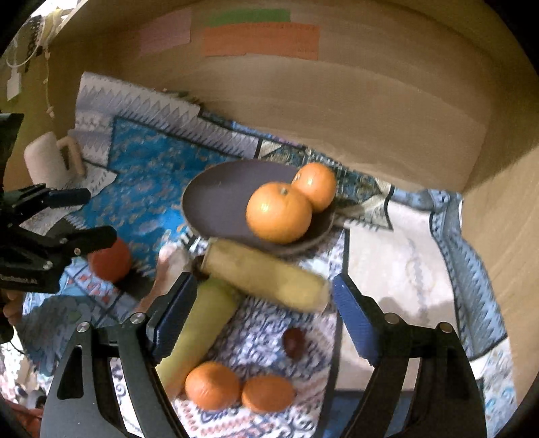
Prompt: Before the grasp: does the yellowish cylinder fit within a 2 centimeters grip aperture? True or false?
Response: false

Prompt: Tell me how far into the scene the brown cardboard enclosure sits, measured from the camera.
Response: 24.5 centimeters

Prompt: Can you estimate how far the yellowish cylinder located at (266, 276) is from the patterned cloth located at (141, 175)?
Response: 29.9 centimeters

Prompt: Distance of the small dark reddish fruit located at (294, 342) relative to the dark oval plate located at (215, 202)?
Response: 19.7 centimeters

